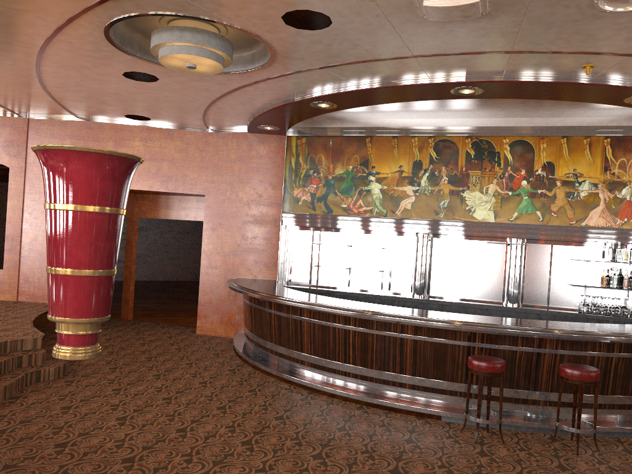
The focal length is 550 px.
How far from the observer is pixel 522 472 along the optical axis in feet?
14.5

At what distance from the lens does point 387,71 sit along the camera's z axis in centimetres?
580

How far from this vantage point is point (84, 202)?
6.28 ft

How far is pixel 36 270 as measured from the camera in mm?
9417

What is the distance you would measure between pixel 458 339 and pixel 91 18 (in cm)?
466

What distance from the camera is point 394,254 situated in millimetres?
9069

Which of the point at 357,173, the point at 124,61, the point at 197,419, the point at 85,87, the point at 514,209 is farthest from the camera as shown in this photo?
the point at 357,173

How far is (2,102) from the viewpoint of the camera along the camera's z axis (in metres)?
8.56

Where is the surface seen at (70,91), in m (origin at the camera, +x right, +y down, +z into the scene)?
(-3.40, -2.11, 7.57)

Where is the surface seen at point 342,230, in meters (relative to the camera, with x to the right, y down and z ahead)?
(0.46, -0.24, 9.34)

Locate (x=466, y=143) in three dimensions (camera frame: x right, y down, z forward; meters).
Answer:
(2.35, -1.58, 8.53)

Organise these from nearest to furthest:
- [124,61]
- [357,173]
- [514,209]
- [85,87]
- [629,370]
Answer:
1. [629,370]
2. [124,61]
3. [85,87]
4. [514,209]
5. [357,173]

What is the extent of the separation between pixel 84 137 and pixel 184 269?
11.8 metres

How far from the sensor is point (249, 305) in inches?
313

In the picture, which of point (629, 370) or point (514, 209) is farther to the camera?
point (514, 209)

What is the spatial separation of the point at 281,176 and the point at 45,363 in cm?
472

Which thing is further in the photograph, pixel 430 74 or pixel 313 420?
pixel 430 74

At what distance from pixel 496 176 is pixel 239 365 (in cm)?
476

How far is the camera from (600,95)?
5950mm

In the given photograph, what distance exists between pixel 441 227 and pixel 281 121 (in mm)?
2976

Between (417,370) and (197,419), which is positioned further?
(417,370)

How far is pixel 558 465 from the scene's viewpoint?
15.2ft

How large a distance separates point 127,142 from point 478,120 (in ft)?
19.1
